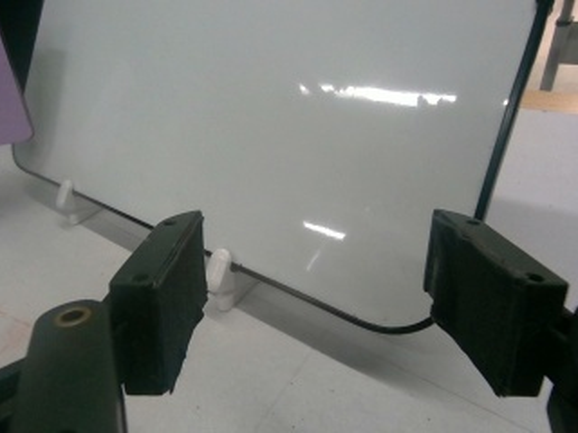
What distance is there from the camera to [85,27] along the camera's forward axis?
308mm

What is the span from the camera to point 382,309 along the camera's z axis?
0.166 metres

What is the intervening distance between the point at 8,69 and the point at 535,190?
1.271 ft

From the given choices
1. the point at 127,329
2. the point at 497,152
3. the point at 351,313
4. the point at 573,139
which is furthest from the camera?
the point at 573,139

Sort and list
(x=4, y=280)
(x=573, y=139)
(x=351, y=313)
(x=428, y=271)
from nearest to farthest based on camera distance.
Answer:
(x=428, y=271) < (x=351, y=313) < (x=4, y=280) < (x=573, y=139)

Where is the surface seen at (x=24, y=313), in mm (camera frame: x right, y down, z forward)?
(-164, 60, 239)

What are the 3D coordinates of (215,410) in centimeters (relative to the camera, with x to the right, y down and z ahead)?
(-3.3, 8.8, 17.6)

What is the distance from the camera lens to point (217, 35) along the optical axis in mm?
229

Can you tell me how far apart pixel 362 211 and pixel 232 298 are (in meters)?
0.091

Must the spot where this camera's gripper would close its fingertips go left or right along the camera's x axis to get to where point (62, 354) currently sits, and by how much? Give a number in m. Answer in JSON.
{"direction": "left", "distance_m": 0.040}

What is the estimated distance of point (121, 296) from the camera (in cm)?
6.9

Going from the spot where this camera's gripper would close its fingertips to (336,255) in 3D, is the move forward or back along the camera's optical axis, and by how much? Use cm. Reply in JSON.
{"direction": "forward", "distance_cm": 6.6}

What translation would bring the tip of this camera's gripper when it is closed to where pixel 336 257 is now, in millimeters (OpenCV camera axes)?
(15, 12, 66)

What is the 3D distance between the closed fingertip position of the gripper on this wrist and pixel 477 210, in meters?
0.076

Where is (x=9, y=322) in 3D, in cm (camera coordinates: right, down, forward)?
(-17.1, 6.5, 23.5)

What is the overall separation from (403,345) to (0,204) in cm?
36.7

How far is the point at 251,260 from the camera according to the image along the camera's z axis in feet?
0.663

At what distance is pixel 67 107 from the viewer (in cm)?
31.2

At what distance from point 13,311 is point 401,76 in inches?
10.30

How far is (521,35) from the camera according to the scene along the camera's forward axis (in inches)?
5.83

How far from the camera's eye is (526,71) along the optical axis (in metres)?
0.147

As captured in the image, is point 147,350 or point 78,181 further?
point 78,181

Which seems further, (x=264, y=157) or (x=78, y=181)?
(x=78, y=181)

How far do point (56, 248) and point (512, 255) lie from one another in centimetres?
30.3

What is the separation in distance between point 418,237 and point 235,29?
15.4cm

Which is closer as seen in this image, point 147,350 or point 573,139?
point 147,350

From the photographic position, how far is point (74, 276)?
260mm
